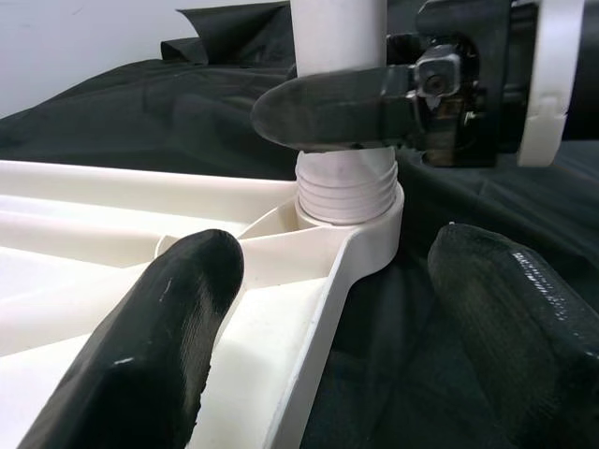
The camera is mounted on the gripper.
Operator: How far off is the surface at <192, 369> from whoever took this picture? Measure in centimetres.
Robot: About 6.8 cm.
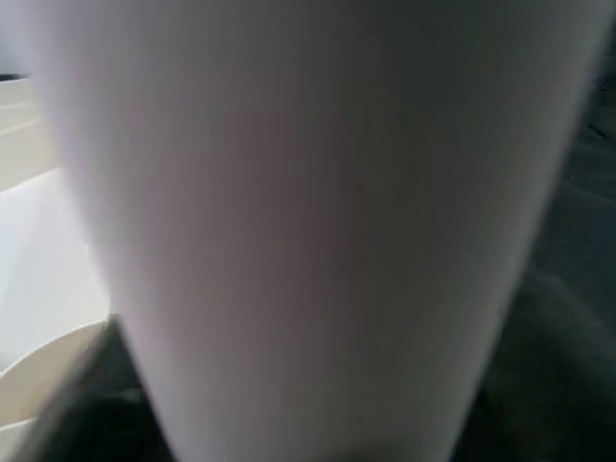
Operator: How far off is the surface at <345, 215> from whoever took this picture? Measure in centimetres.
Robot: About 5.1 cm.
